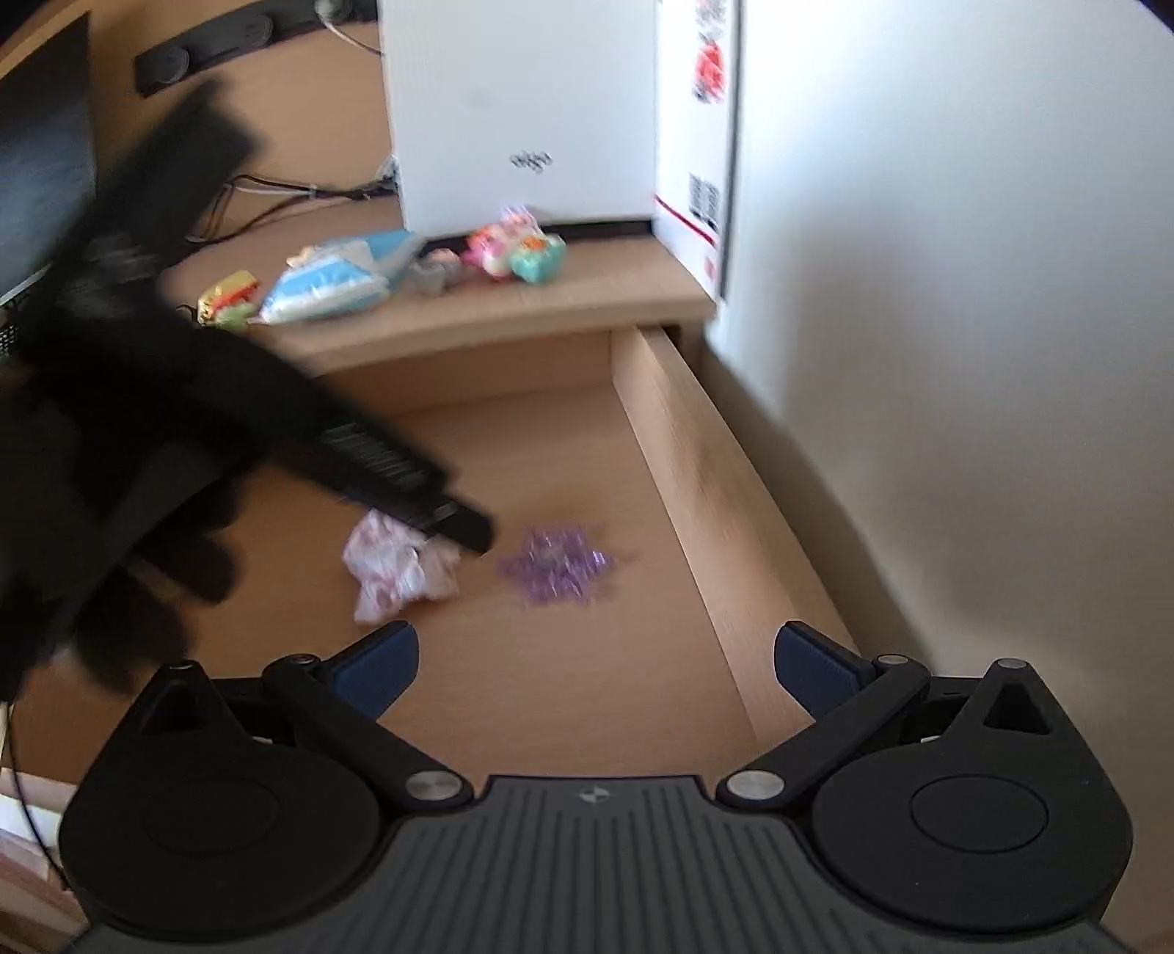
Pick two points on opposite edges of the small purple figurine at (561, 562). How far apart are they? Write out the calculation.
Actual span ≈ 5.1 cm
Edge pixels: (526, 597), (586, 538)
Span in the image = √((586 - 526)² + (597 - 538)²) = 84 px
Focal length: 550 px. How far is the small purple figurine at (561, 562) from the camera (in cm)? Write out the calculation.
Distance from the camera = focal length · actual span / span in the image = 550 · 5.1 / 84 = 33.4 cm
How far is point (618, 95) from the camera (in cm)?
31.5
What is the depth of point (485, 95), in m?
0.31
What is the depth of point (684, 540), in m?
0.32
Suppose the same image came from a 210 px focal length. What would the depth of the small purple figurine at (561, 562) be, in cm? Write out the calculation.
Distance from the camera = focal length · actual span / span in the image = 210 · 5.1 / 84 = 12.8 cm
